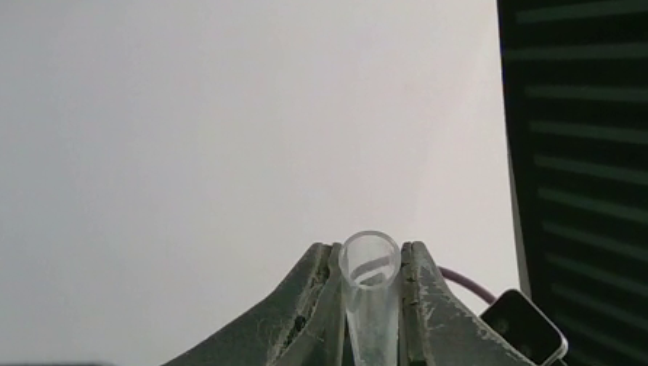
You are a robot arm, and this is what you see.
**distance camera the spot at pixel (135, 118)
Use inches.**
25.9 in

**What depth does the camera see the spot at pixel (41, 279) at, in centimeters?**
64.1 cm

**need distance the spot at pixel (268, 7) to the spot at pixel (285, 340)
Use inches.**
25.5 in

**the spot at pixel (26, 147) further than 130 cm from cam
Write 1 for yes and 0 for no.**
0

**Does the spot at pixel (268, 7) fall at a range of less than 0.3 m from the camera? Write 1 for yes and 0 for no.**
0

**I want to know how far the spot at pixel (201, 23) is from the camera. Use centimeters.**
67.2 cm

